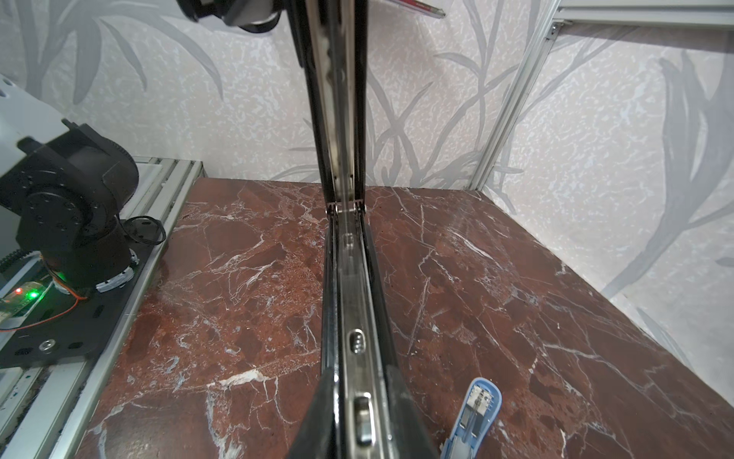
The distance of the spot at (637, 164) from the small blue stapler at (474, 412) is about 20.1 inches.
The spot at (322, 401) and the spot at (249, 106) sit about 22.9 inches from each other.
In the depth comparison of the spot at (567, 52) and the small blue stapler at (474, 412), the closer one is the small blue stapler at (474, 412).
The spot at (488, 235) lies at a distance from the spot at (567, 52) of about 15.9 inches.
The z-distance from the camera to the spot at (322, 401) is 2.7 inches.
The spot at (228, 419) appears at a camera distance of 8.9 inches.
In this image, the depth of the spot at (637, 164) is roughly 17.7 inches.
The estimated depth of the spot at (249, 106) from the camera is 20.9 inches.
